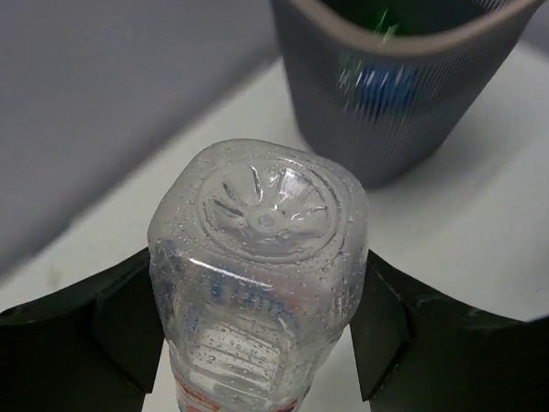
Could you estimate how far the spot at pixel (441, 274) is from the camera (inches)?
18.6 inches
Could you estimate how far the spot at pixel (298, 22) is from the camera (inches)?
12.6 inches
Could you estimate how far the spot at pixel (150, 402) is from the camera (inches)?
18.1 inches
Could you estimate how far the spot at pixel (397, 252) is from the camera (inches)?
19.3 inches
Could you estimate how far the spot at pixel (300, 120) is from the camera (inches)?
20.8 inches
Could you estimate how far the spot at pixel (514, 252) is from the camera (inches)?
18.6 inches
